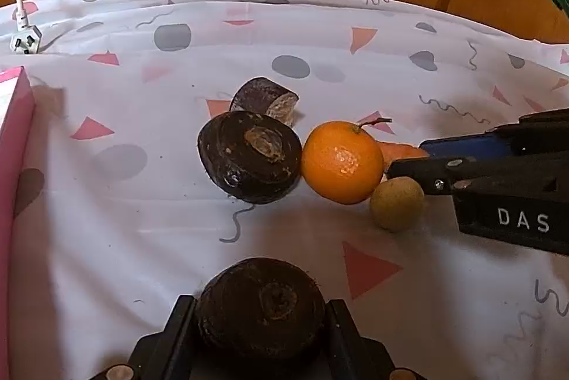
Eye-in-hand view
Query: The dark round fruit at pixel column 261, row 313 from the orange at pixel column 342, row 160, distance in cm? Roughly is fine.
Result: 8 cm.
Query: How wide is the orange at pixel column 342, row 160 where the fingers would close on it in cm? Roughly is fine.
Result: 4 cm.
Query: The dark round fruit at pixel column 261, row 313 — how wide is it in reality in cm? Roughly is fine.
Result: 4 cm.
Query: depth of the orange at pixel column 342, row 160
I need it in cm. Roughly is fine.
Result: 16 cm.
